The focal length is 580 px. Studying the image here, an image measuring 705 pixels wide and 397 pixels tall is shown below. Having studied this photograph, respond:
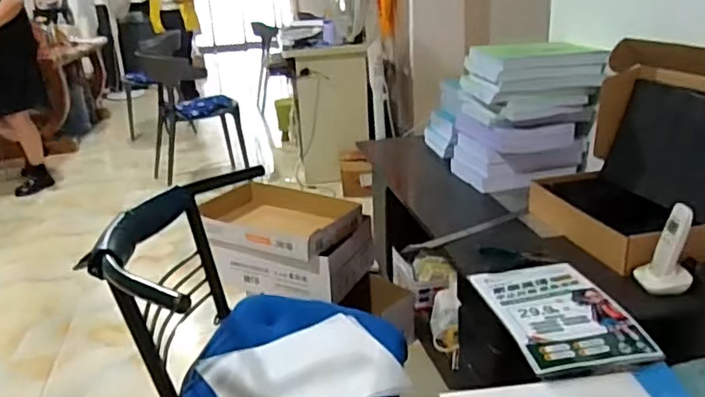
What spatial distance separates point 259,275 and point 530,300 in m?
0.94

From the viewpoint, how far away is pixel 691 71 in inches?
49.83

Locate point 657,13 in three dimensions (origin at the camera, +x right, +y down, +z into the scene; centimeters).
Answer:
(77.0, -46.6, 151.2)

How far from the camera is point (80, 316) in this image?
7.220 feet

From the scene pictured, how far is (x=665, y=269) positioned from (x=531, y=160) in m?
0.67

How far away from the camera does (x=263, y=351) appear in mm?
1019

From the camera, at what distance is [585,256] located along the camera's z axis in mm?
1287

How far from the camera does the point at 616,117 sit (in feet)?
4.90

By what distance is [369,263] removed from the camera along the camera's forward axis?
1916 millimetres

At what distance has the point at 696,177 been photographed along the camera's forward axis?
49.49 inches

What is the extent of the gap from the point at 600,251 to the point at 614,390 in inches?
15.27

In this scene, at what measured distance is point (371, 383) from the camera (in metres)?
0.99

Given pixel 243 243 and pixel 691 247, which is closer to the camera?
pixel 691 247

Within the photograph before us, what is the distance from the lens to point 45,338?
2005mm

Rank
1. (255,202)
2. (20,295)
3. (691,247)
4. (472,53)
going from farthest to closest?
(20,295), (255,202), (472,53), (691,247)

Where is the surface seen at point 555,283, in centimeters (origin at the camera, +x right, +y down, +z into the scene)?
(39.7, 16.7, 115.6)

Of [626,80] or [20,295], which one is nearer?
[626,80]

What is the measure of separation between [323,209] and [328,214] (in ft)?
0.18

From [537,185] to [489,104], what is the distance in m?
0.26

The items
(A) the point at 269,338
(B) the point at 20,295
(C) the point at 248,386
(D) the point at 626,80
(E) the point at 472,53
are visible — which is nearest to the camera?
(C) the point at 248,386

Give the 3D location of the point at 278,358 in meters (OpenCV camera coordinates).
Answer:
(-0.130, 0.279, 1.007)

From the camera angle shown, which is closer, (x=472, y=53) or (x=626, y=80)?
(x=626, y=80)

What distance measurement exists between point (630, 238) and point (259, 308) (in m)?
0.76
